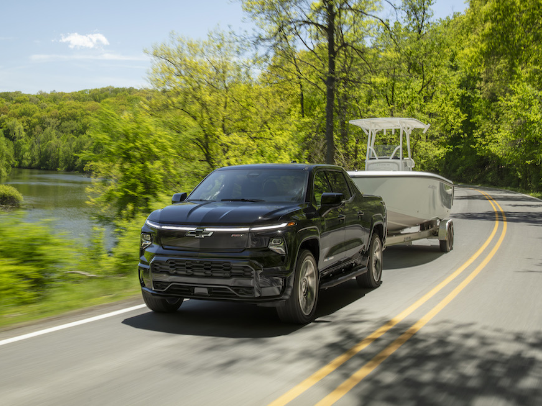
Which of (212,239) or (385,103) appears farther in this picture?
(385,103)

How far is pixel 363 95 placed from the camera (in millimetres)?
25441

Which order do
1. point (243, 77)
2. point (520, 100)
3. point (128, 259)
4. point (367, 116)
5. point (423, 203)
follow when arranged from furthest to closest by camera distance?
point (520, 100) > point (367, 116) > point (243, 77) > point (423, 203) > point (128, 259)

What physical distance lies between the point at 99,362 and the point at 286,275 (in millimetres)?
2039

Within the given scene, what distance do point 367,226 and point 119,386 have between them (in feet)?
17.0

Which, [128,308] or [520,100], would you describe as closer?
[128,308]

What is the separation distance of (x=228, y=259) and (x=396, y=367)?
1.96 metres

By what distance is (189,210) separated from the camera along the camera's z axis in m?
6.38

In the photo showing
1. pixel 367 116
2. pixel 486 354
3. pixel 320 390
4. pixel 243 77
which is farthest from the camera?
pixel 367 116

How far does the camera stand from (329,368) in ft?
16.0

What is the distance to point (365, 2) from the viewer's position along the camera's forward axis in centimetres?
2201

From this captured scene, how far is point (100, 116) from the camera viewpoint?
12.3 m

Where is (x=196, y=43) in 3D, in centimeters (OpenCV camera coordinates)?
(-231, -498, 1767)

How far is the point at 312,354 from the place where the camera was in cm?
527

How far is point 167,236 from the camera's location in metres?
6.14

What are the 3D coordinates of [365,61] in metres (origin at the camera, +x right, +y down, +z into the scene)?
(3.65, -5.46, 22.07)

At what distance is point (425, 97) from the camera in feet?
148

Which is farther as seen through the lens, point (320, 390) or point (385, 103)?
point (385, 103)

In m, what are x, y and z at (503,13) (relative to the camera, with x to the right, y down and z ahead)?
(10.39, -8.47, 25.75)

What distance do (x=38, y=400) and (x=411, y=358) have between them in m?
3.16

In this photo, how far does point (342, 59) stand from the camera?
75.4 feet

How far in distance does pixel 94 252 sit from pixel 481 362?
6736 millimetres

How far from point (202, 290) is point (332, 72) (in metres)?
17.2
